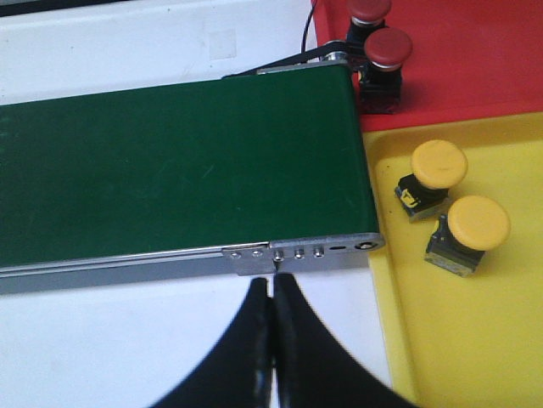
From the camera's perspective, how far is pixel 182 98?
0.351m

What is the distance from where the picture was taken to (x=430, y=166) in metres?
0.296

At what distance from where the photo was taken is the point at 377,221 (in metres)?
0.298

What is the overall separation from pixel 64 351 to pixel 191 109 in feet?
0.731

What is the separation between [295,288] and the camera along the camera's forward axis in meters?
0.103

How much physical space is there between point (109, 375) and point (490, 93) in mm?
419

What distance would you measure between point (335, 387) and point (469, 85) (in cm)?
41.6

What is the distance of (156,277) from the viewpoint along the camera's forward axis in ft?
1.179

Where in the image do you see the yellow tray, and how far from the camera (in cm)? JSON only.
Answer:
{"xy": [475, 340], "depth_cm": 31.3}

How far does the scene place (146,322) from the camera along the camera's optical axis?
346 millimetres

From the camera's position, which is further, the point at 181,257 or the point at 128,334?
the point at 128,334

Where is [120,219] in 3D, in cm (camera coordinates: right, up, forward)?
(-10.9, -1.9, 31.0)

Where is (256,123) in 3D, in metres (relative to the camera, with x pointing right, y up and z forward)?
(-0.010, 0.056, 0.333)

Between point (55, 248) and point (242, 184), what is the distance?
0.143 metres

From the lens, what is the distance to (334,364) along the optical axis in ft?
0.234

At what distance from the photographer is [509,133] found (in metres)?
0.368

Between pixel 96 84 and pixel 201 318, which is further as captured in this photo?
pixel 96 84

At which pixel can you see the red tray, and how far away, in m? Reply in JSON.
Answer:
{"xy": [475, 60], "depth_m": 0.423}
